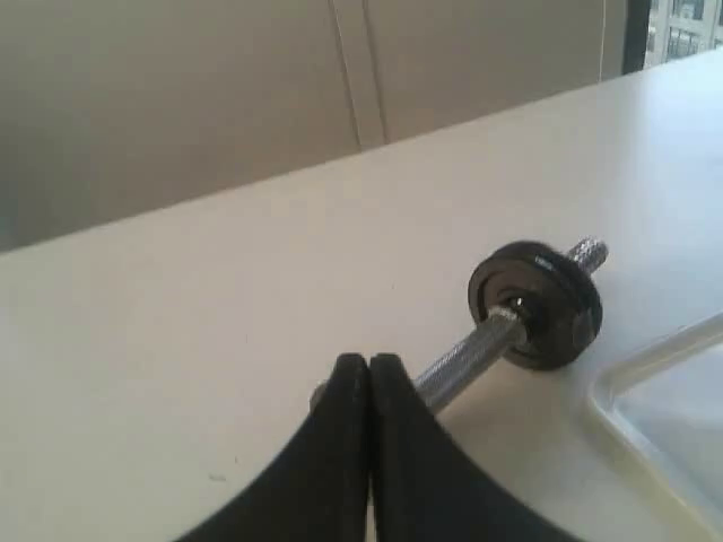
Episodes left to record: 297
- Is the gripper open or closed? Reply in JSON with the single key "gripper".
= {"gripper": "closed"}
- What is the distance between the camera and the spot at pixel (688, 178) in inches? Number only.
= 23.1
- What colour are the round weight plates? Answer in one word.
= Black
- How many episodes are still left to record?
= There are 297 episodes left to record.
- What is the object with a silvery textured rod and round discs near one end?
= It is a dumbbell.
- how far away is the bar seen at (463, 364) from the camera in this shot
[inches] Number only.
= 13.1
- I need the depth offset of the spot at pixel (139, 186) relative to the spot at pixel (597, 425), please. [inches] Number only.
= 23.6
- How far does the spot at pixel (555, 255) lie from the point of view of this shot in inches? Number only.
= 14.3
